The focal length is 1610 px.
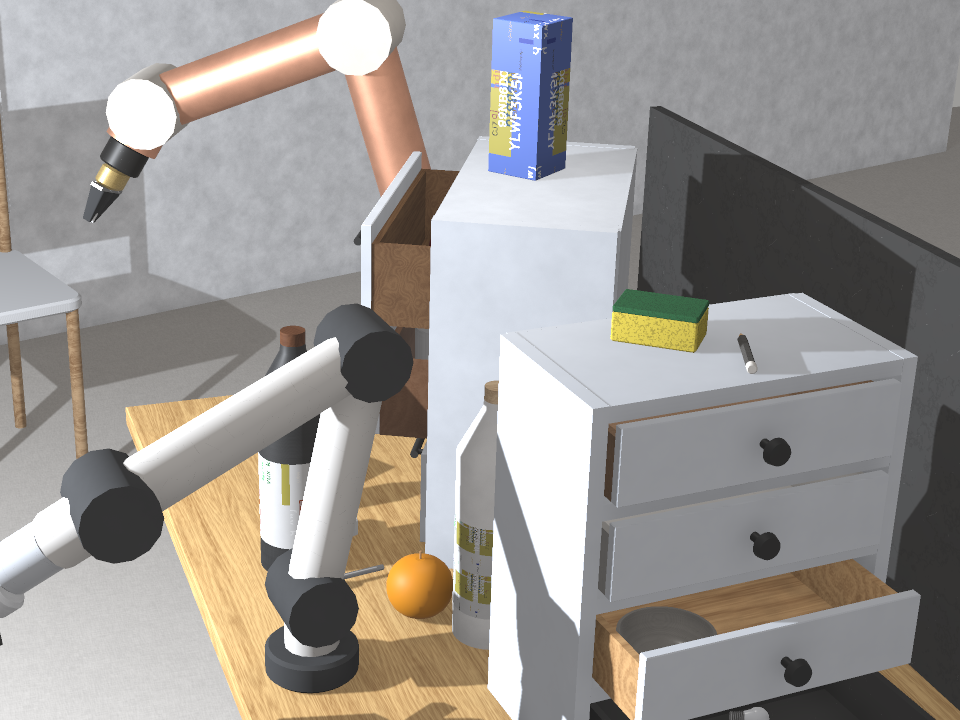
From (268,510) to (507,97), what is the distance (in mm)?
590

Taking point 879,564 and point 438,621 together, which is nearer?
point 879,564

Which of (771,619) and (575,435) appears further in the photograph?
(771,619)

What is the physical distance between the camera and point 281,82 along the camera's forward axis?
2369 millimetres

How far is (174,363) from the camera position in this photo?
4411mm

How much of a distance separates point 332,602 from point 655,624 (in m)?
0.347

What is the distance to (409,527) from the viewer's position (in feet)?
6.931

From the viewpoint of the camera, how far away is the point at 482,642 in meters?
1.842

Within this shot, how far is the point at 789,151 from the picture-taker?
20.443 ft

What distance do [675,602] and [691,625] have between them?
0.267 feet

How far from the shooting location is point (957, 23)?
6.601 metres

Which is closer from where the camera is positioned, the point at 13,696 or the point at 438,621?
the point at 438,621

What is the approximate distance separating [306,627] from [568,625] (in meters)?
0.320

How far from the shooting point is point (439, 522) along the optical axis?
6.539ft

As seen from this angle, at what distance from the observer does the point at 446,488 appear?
197.4cm

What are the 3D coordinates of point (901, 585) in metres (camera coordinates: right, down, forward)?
(0.538, 0.288, 2.050)

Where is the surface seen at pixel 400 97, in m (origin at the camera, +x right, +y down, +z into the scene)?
(-0.116, -0.382, 2.339)
